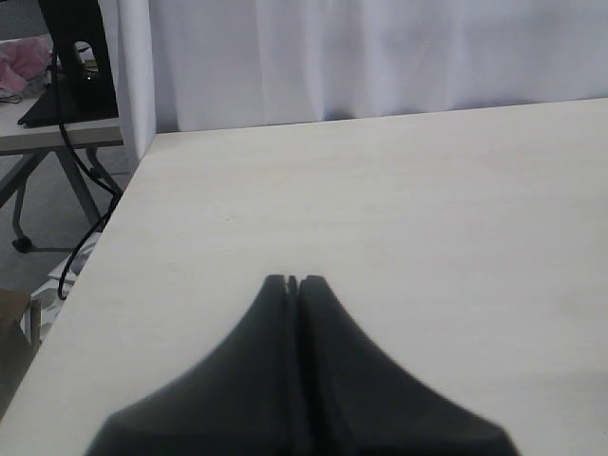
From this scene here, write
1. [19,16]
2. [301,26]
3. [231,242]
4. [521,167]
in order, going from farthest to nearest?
[19,16], [301,26], [521,167], [231,242]

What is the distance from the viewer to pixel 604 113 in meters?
0.657

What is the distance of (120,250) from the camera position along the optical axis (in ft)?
1.535

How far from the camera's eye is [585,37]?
0.654 meters

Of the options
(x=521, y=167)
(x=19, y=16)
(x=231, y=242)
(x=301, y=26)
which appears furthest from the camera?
(x=19, y=16)

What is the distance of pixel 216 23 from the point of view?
1.983 ft

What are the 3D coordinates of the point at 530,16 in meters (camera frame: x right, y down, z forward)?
(0.308, -0.257, 0.637)

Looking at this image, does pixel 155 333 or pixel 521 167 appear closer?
pixel 155 333

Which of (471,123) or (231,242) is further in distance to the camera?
(471,123)

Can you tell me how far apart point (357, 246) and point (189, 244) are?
0.548 ft

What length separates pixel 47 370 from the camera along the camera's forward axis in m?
0.350

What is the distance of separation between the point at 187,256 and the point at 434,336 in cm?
23.7

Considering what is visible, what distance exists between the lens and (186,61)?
2.087 feet

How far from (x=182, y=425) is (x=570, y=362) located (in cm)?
34.4

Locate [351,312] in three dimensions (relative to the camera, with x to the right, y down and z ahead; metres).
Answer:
(0.040, 0.084, 0.375)

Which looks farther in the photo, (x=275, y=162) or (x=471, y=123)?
(x=471, y=123)

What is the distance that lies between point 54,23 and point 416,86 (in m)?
0.557

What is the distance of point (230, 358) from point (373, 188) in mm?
469

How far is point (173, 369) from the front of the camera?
0.342m

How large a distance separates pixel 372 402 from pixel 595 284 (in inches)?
15.48

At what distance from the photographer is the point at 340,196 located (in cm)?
52.5

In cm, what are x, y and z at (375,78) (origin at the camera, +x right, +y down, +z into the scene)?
(10.5, -18.4, 66.9)

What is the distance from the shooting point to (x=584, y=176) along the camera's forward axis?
524 mm
